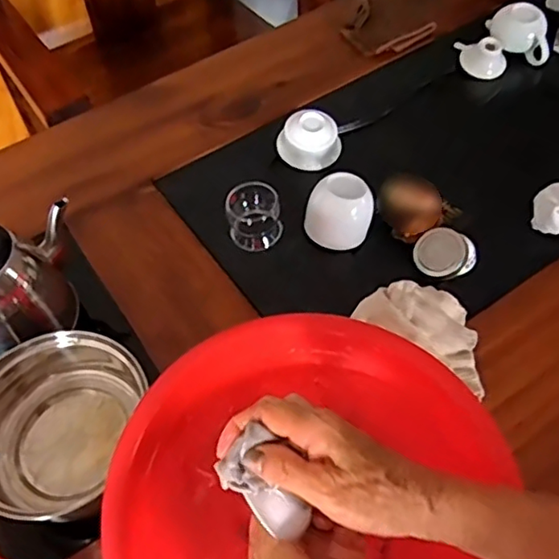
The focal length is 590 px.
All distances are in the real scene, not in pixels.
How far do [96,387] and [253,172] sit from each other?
0.342 meters

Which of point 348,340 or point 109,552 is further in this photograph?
point 348,340

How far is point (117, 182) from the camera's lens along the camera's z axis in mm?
779

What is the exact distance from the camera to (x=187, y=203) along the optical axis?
29.37 inches

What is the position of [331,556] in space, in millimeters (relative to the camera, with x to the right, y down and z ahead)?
(32, 173, 378)

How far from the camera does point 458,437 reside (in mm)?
496

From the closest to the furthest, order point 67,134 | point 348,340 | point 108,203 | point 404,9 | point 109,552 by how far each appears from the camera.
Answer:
point 109,552 → point 348,340 → point 108,203 → point 67,134 → point 404,9

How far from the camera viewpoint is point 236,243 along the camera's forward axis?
711 mm

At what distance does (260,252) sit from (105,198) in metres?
0.222

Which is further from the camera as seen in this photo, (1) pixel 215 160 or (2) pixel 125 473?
(1) pixel 215 160

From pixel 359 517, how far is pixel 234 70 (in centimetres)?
69.2

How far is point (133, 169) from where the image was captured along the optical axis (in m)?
0.795

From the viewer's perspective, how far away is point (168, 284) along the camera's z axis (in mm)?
674

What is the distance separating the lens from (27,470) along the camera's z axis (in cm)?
53.4

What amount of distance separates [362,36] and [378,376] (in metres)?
0.599

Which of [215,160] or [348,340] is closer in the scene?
[348,340]

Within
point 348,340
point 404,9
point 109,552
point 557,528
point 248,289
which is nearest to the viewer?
point 557,528

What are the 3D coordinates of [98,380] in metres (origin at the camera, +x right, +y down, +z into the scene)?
(-0.174, 0.098, 0.566)

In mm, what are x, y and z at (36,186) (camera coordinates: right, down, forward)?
(-335, -129, 798)

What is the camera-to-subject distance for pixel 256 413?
0.373 m

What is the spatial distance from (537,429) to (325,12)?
68.7cm

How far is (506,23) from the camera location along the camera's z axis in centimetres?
88.9

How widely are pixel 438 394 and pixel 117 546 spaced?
0.281 meters
